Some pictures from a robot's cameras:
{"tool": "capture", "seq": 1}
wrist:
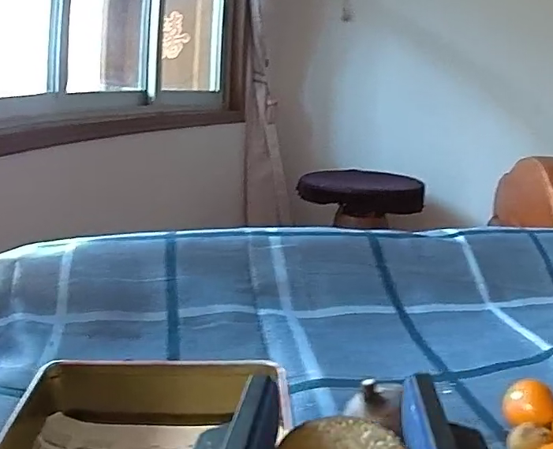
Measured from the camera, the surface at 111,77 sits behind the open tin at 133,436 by 1.43m.
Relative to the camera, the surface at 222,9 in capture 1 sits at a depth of 2.24m.
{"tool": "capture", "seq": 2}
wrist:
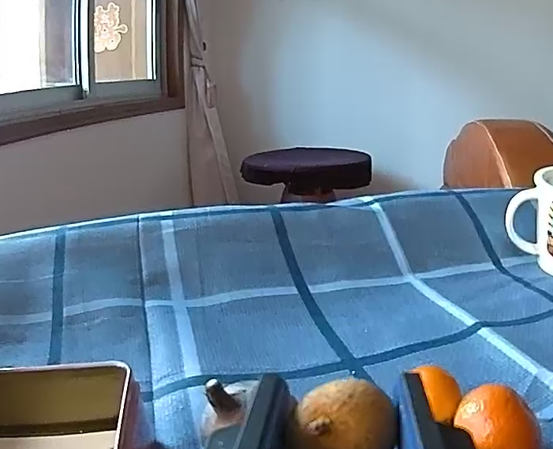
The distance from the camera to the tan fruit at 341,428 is 0.10m.
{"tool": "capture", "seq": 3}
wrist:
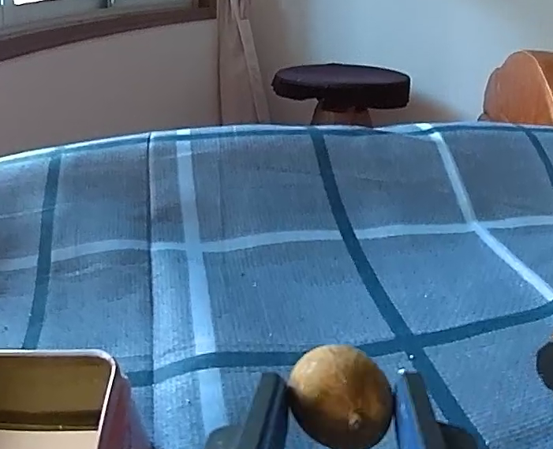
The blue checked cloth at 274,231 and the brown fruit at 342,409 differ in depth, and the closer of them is the brown fruit.
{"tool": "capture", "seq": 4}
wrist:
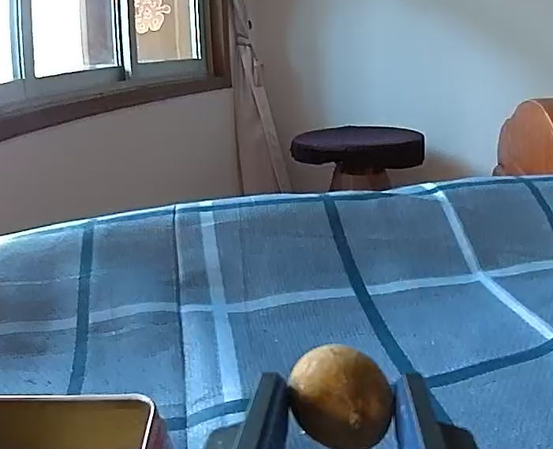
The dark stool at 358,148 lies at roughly 1.99m from the camera.
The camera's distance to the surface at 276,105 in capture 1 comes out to 2.72m.
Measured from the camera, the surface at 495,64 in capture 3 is 2.15m away.
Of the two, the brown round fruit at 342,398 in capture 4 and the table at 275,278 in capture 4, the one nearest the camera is the brown round fruit.
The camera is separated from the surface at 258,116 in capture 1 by 2.49m.
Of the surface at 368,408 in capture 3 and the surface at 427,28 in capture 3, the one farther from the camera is the surface at 427,28 in capture 3.
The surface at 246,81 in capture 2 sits 2.60m from the camera.
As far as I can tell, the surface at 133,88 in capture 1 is 1.80m from the camera.
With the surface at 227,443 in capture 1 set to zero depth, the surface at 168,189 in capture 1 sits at 1.85m.
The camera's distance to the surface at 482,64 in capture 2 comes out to 2.24m.
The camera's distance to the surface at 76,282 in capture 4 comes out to 0.35m.
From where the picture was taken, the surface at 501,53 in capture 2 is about 2.19m away.
